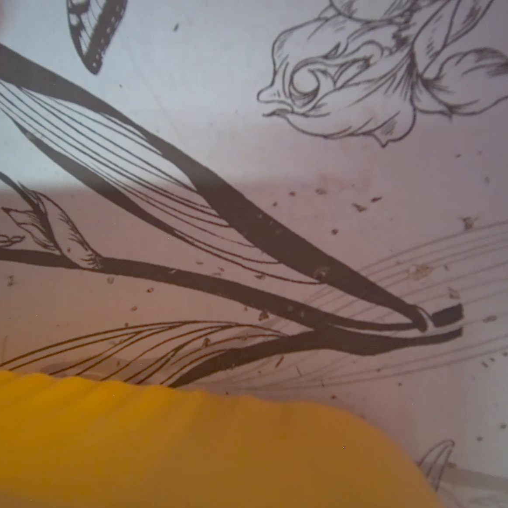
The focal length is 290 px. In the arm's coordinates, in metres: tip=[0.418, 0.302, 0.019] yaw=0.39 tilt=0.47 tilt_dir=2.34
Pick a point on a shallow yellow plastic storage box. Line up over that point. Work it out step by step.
Shallow yellow plastic storage box: pixel (291, 473)
Going straight down, the gripper lands at: (250, 411)
Error right in the picture: about 0.015 m
Error up in the picture: about 0.005 m, after correcting for the viewing angle (in raw pixels, the point is below the landing spot)
Picture right, in the arm's axes = (cos(yaw), sin(yaw)) = (cos(0.39), sin(0.39)) = (0.925, 0.380)
Picture up, in the arm's axes = (-sin(yaw), cos(yaw)) = (-0.380, 0.925)
Move = error right * picture right + error up * picture up = 0.015 * (0.925, 0.380) + 0.005 * (-0.380, 0.925) = (0.012, 0.010) m
Target = tip + move = (0.418, 0.302) + (0.012, 0.010) = (0.430, 0.312) m
Distance to move = sqrt(0.012^2 + 0.010^2) = 0.016 m
Lined up already (within 0.02 m)? 0.016 < 0.02, so yes
